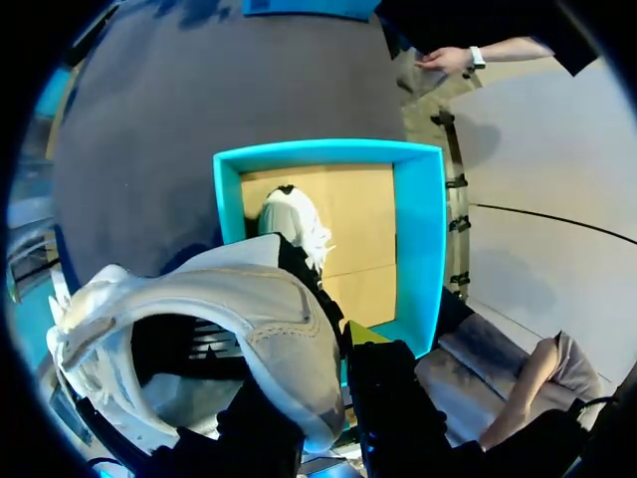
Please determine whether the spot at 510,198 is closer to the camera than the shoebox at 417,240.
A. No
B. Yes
A

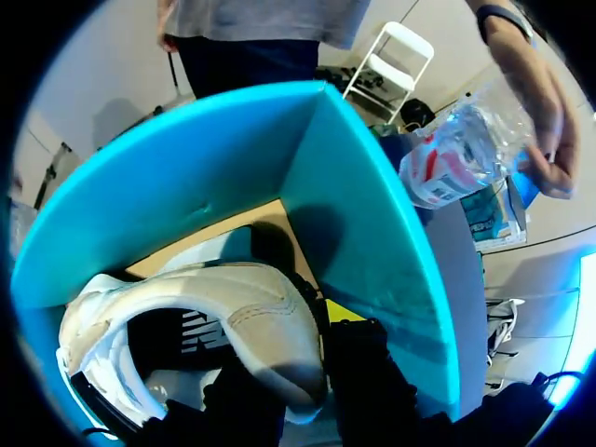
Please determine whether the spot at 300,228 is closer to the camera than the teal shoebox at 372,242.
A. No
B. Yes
A

